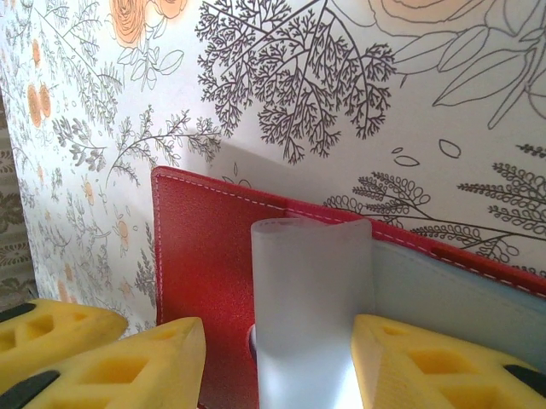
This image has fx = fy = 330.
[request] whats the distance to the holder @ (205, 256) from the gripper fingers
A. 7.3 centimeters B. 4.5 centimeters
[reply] B
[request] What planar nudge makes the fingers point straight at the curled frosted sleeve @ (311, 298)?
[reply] Right by 0.8 centimeters, then up by 1.3 centimeters.
